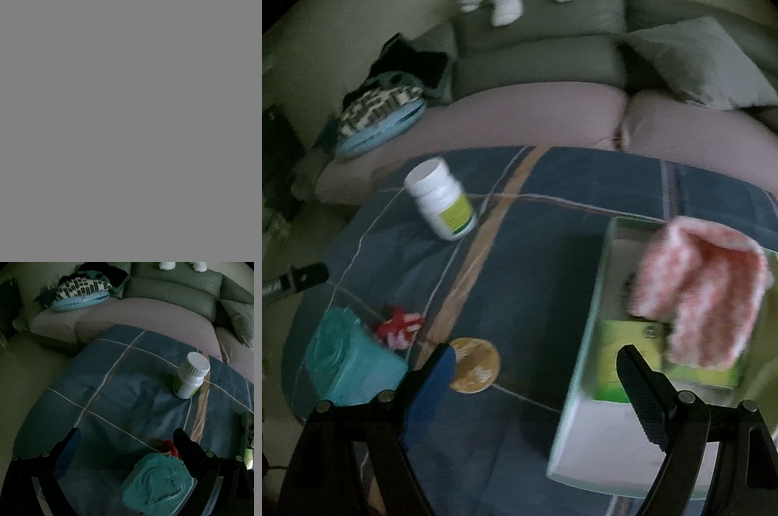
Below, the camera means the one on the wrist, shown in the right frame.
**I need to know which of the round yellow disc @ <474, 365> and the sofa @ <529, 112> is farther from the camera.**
the sofa

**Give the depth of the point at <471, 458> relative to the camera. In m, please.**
That's 0.146 meters.

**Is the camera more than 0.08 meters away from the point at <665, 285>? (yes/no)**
yes

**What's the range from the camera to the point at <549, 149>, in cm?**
38.2 centimeters or so.

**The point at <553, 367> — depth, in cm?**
Estimated at 18.1 centimeters.

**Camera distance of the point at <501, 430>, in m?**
Depth: 0.157 meters.

